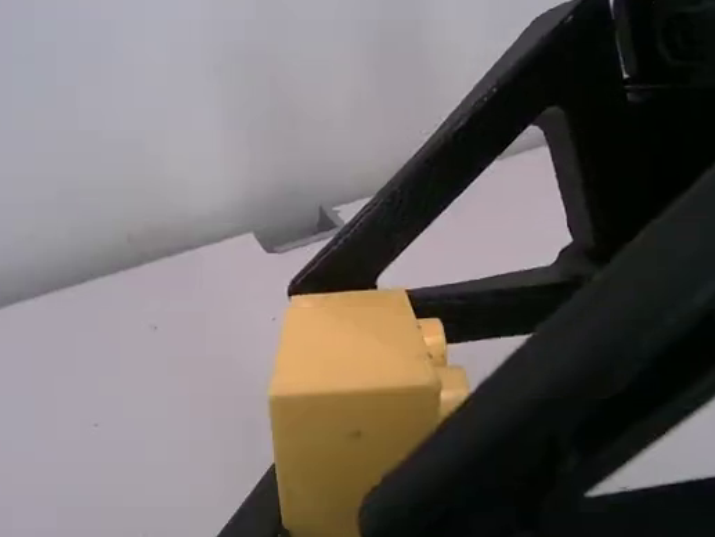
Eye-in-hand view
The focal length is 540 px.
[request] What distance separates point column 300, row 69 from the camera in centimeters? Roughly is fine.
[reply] 37
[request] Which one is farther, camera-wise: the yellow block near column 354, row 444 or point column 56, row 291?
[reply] point column 56, row 291
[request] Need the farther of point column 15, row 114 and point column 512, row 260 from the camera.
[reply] point column 512, row 260
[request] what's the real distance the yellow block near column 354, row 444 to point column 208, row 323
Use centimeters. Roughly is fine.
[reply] 29
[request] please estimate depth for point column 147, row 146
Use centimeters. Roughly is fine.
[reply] 35
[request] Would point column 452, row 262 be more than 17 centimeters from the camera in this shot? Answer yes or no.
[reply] Yes.
